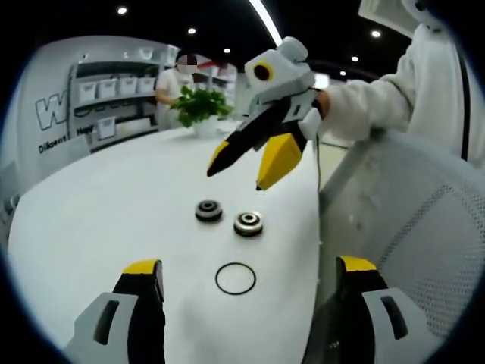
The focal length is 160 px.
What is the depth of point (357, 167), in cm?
27.1
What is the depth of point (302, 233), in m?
0.227
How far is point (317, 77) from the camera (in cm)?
388.1
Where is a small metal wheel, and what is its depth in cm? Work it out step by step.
Pixel: (248, 223)
Endpoints: (234, 224), (262, 224)
Size in pixels = 262 - 234 = 28 px
Real size ≈ 3.8 cm
Distance from the camera = focal length × real size / size in pixels = 160 × 3.8 / 28 = 21.7 cm
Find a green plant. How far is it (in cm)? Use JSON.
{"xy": [195, 105], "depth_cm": 74.4}
